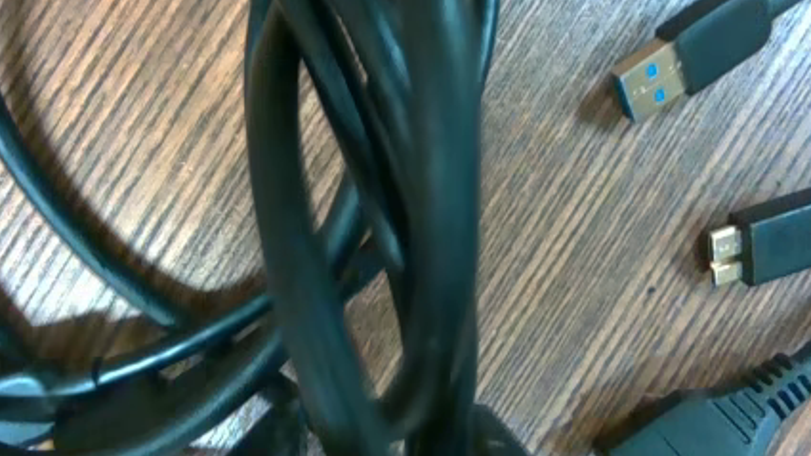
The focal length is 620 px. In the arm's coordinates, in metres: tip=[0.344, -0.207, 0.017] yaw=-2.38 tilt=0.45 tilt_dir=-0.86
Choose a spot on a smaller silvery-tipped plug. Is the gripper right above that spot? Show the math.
Smaller silvery-tipped plug: pixel (768, 235)
Spot straight below the gripper: (384, 432)
Error right in the image ≈ 0.074 m
Error up in the image ≈ 0.029 m
Image right, in the arm's axes = (cos(yaw), sin(yaw)) = (cos(-2.38), sin(-2.38)) = (-0.724, -0.690)
Image up, in the arm's axes = (-sin(yaw), cos(yaw)) = (0.690, -0.724)
Move = error right × image right + error up × image up = 0.074 × (-0.724, -0.690) + 0.029 × (0.690, -0.724) = (-0.034, -0.072) m
Goal = tip + move = (0.344, -0.207) + (-0.034, -0.072) = (0.310, -0.279) m
Length of the move = √((-0.034)² + (-0.072)²) = 0.080 m
Lined up (within 0.02 m)? 0.080 ≥ 0.02, so no
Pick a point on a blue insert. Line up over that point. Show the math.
Blue insert: pixel (651, 71)
Spot straight below the gripper: (384, 432)
Error right in the image ≈ 0.053 m
Error up in the image ≈ 0.061 m
Image right, in the arm's axes = (cos(yaw), sin(yaw)) = (cos(-2.38), sin(-2.38)) = (-0.724, -0.690)
Image up, in the arm's axes = (-sin(yaw), cos(yaw)) = (0.690, -0.724)
Move = error right × image right + error up × image up = 0.053 × (-0.724, -0.690) + 0.061 × (0.690, -0.724) = (0.004, -0.081) m
Goal = tip + move = (0.344, -0.207) + (0.004, -0.081) = (0.348, -0.288) m
Length of the move = √(0.004² + (-0.081)²) = 0.081 m
Lined up before the move (within 0.02 m)? 0.081 ≥ 0.02, so no
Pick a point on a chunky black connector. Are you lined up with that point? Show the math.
Chunky black connector: pixel (676, 455)
Spot straight below the gripper: (384, 432)
Error right in the image ≈ 0.057 m
Error up in the image ≈ -0.013 m
Image right, in the arm's axes = (cos(yaw), sin(yaw)) = (cos(-2.38), sin(-2.38)) = (-0.724, -0.690)
Image up, in the arm's axes = (-sin(yaw), cos(yaw)) = (0.690, -0.724)
Move = error right × image right + error up × image up = 0.057 × (-0.724, -0.690) + (-0.013) × (0.690, -0.724) = (-0.050, -0.030) m
Goal = tip + move = (0.344, -0.207) + (-0.050, -0.030) = (0.294, -0.237) m
Length of the move = √((-0.050)² + (-0.030)²) = 0.058 m
Lined up (within 0.02 m)? 0.058 ≥ 0.02, so no
